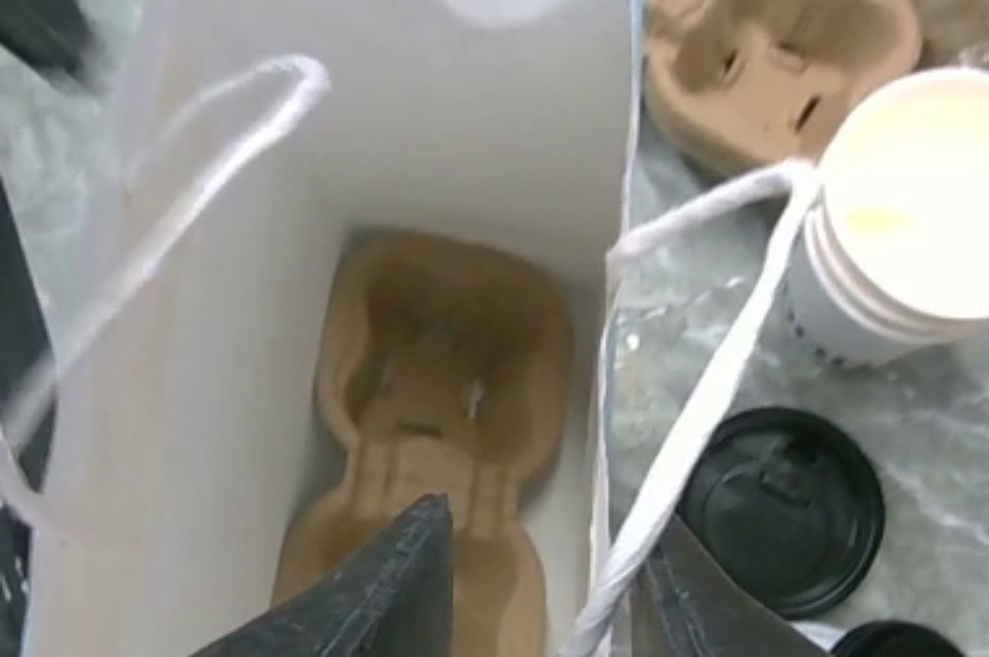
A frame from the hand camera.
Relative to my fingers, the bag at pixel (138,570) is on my left.
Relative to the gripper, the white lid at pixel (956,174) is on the right.
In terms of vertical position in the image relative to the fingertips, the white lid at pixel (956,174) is further up.
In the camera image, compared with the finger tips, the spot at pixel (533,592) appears lower.
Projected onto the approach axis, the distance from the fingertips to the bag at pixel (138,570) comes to 3.9 cm.
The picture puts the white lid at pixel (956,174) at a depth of 34.4 cm.
